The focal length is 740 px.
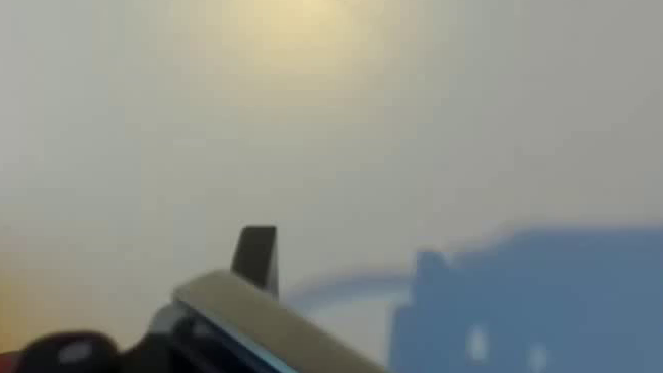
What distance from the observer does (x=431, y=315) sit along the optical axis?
29.9 cm

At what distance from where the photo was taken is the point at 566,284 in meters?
0.288

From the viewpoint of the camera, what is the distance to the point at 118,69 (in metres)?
0.307

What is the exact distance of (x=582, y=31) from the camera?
0.896ft

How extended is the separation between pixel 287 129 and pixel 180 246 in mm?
68

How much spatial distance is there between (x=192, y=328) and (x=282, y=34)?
0.198 m

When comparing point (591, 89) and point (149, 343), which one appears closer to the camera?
point (149, 343)

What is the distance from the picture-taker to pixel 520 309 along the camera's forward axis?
0.293 m

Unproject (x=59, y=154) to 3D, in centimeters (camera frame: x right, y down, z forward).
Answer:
(-11.6, -1.4, 31.7)

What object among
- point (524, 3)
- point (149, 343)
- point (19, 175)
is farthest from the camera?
point (19, 175)

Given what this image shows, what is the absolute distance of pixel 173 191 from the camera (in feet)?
1.018

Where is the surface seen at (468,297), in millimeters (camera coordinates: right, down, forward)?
(54, 44, 296)

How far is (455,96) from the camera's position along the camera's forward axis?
285mm

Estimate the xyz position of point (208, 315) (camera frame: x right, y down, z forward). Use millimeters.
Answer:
(-18, 19, 112)

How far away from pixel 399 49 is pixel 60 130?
0.483 ft

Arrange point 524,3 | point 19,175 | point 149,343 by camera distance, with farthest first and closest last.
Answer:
point 19,175, point 524,3, point 149,343

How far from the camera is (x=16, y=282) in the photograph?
32.9 centimetres

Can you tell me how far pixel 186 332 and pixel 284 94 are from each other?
0.194 meters

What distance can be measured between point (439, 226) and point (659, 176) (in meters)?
0.084

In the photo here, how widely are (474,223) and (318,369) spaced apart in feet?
0.674

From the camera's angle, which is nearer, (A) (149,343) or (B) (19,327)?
(A) (149,343)

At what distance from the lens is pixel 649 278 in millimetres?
282

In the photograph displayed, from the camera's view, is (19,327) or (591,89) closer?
(591,89)
